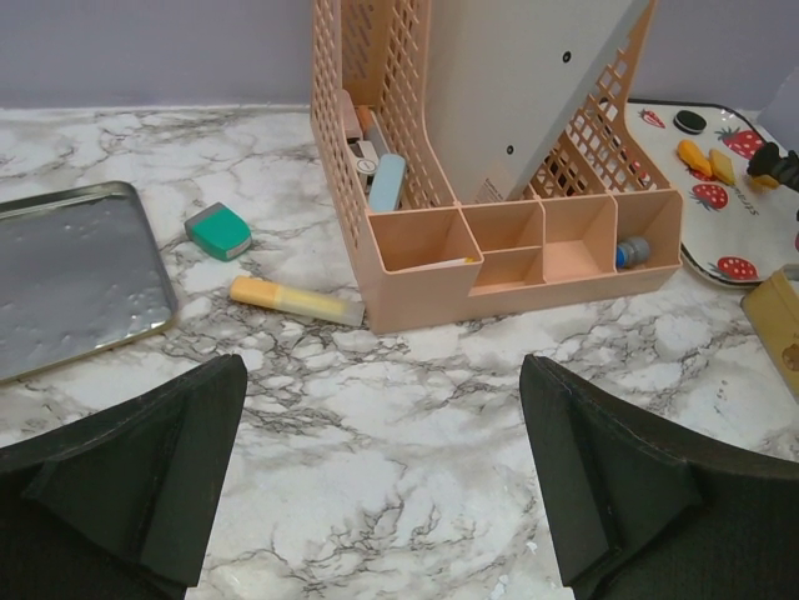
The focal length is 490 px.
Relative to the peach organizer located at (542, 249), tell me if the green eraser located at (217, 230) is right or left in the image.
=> left
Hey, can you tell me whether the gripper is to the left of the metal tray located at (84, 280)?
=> nope
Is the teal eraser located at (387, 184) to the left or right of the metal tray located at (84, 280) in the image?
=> right
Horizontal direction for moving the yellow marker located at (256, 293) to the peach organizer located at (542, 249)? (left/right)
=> right
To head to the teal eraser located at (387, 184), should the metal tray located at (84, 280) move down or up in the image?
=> up
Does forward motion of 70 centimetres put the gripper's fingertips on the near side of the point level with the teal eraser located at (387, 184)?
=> nope
